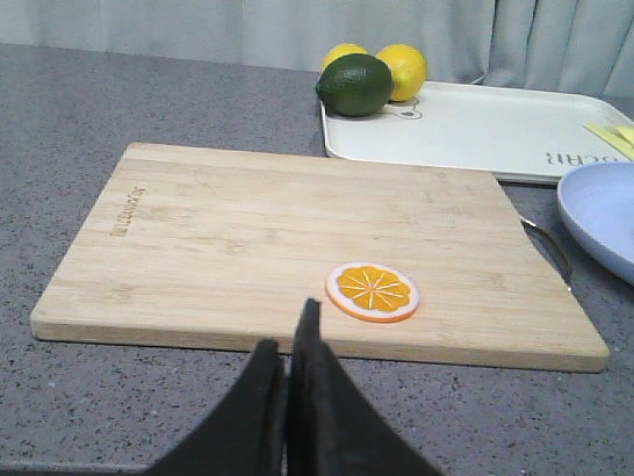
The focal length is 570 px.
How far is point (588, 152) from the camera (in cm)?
62.7
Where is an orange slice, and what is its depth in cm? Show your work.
Pixel: (373, 293)
Edge pixels: (327, 281), (418, 304)
Size in pixels = sqrt((418 - 327)^2 + (304 - 281)^2) = 94 px
True size: about 5.7 cm
Distance = focal length * true size / size in pixels = 570 * 5.7 / 94 = 34.6 cm
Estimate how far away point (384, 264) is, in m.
0.385
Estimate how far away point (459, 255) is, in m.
0.403
